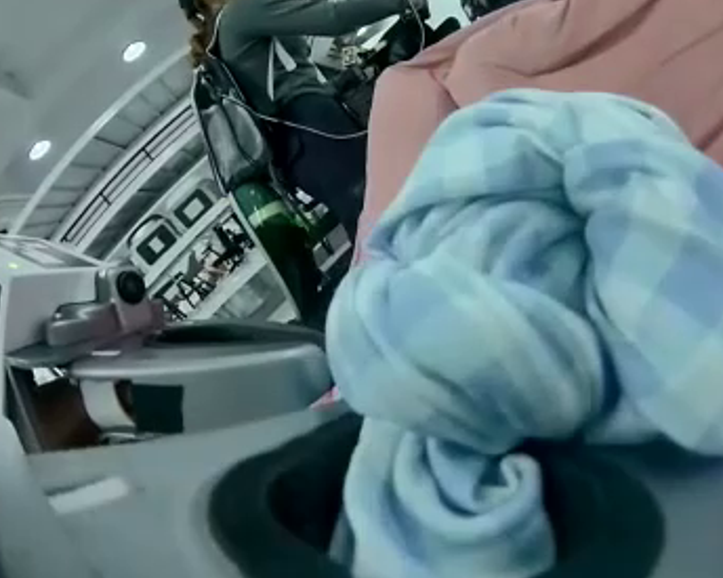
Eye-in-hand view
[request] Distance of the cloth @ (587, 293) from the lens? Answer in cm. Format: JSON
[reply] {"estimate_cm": 6.7}
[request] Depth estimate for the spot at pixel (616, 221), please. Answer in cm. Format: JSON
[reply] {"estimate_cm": 5.7}
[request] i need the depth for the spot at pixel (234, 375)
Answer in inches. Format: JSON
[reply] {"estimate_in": 4.6}
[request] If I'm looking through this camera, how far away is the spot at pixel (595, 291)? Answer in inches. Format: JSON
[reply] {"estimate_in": 2.5}
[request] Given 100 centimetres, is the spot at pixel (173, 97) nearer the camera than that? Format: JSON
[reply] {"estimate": false}
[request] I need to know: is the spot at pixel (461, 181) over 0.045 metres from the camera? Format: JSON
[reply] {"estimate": true}
